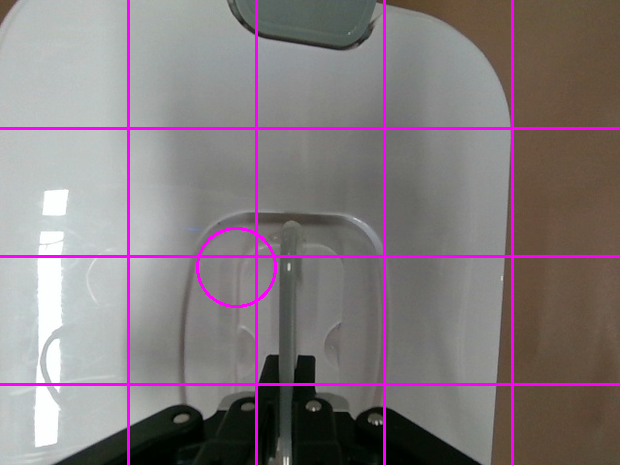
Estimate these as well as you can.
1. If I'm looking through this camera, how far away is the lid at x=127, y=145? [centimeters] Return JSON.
{"result_cm": 17.9}
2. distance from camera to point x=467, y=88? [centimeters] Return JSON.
{"result_cm": 21.9}
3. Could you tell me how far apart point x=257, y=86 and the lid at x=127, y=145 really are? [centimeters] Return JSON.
{"result_cm": 7.1}
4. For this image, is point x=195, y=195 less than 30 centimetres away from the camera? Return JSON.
{"result": true}
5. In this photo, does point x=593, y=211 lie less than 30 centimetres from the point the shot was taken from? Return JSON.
{"result": false}
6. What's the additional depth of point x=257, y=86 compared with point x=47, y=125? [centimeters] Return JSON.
{"result_cm": 3.1}
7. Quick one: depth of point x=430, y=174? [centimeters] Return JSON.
{"result_cm": 21.8}
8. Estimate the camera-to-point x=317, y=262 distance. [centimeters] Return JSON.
{"result_cm": 20.4}
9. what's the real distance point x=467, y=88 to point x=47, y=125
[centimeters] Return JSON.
{"result_cm": 21.9}
